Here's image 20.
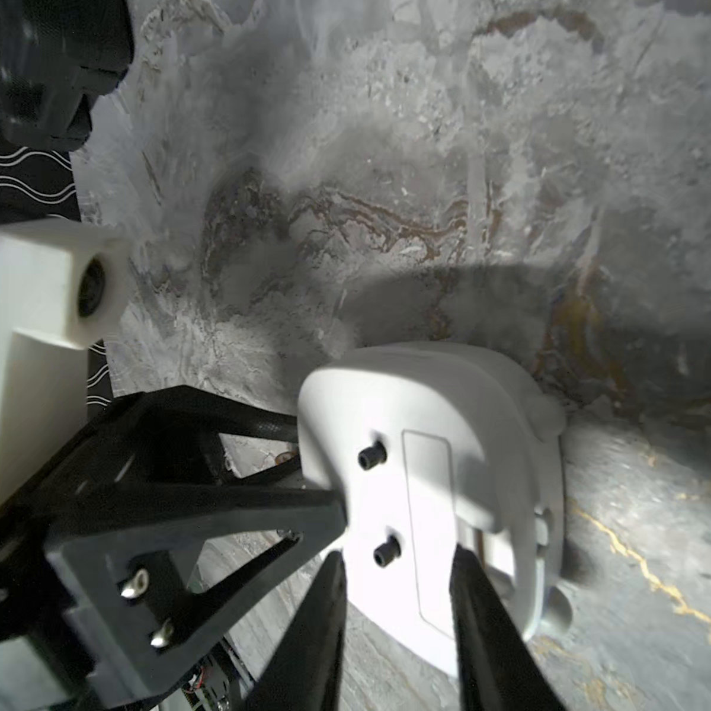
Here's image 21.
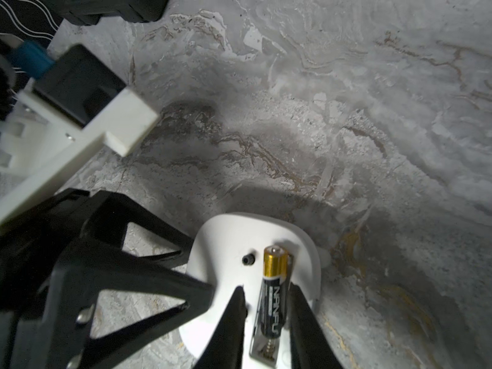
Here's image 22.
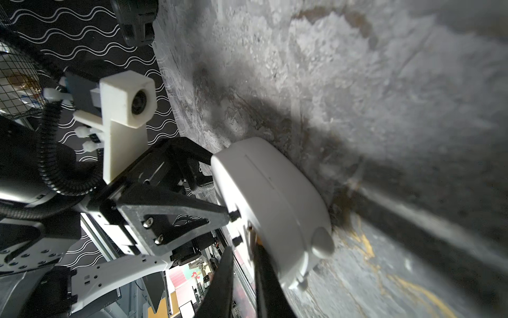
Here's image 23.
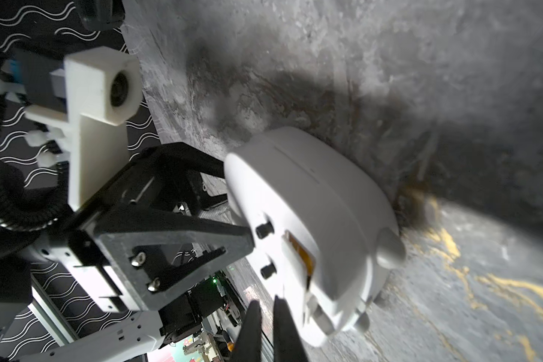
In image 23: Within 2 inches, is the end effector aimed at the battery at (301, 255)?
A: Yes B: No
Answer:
A
